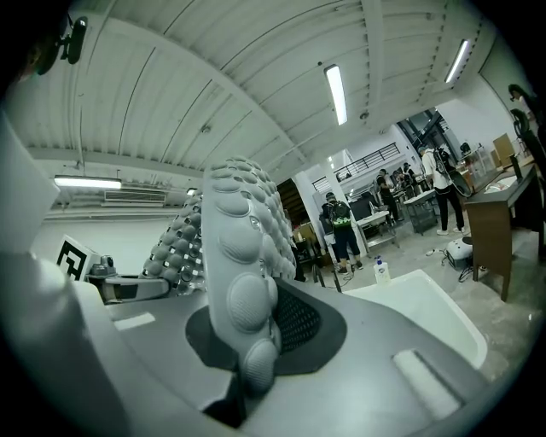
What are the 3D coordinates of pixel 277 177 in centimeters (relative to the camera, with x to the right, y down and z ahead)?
(18.6, -116.5, 370.0)

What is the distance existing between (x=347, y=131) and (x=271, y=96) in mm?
2243

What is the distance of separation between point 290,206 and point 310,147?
7.671 ft

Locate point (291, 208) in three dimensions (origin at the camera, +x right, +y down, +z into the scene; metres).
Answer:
(0.763, -0.309, 4.889)

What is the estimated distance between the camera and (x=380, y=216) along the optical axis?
7.205 ft

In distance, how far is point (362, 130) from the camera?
8.273 feet

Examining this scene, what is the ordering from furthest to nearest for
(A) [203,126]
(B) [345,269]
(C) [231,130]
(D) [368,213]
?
(D) [368,213] → (B) [345,269] → (C) [231,130] → (A) [203,126]

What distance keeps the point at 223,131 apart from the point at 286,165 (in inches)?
80.62

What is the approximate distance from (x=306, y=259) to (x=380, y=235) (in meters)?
1.94

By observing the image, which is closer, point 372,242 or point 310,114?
point 310,114

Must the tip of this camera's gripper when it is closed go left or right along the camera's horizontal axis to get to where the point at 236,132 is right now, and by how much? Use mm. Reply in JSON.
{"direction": "left", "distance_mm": 562}

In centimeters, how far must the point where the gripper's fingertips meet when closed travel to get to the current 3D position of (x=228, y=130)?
229.4

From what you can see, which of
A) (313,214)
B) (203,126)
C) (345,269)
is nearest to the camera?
(203,126)

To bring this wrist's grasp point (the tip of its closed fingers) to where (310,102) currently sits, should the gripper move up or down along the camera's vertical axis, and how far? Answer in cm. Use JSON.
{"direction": "up", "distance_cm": 189.6}

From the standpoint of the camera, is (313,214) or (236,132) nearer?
(236,132)

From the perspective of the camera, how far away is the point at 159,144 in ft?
4.71

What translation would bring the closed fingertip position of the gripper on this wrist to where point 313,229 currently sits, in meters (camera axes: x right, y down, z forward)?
(1.138, 0.280, 3.260)

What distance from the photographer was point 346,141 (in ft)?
9.11

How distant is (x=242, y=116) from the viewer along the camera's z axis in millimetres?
1614

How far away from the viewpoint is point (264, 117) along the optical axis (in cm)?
156.4

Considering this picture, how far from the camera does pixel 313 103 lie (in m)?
1.67

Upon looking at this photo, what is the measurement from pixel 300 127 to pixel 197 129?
5.998ft

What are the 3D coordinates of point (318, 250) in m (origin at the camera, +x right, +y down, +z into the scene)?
(1.279, 0.913, 3.326)

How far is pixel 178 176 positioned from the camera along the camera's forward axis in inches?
80.49

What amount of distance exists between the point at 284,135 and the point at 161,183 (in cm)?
262.0

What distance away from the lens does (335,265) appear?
8.223 feet

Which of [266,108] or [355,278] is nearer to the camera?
[266,108]
